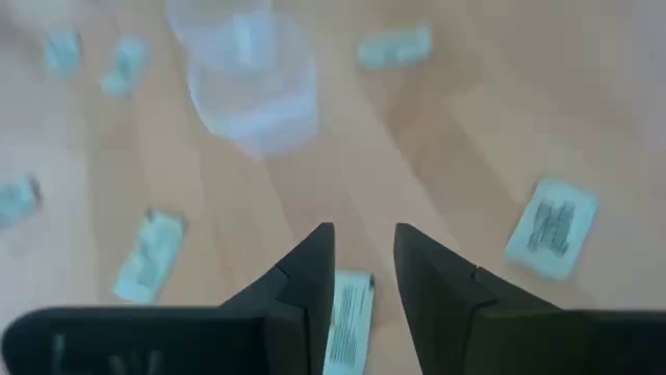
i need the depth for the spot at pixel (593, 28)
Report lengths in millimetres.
The camera is 254 mm from the spot at pixel (593, 28).

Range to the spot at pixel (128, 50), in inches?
Close to 13.3 in.

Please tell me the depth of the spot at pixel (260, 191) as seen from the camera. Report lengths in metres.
That's 0.243 m.

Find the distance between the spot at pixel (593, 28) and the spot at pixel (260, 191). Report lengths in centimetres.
Estimated: 28.2 cm.

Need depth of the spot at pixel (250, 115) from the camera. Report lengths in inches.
Close to 10.7 in.

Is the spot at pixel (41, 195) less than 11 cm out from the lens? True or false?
False

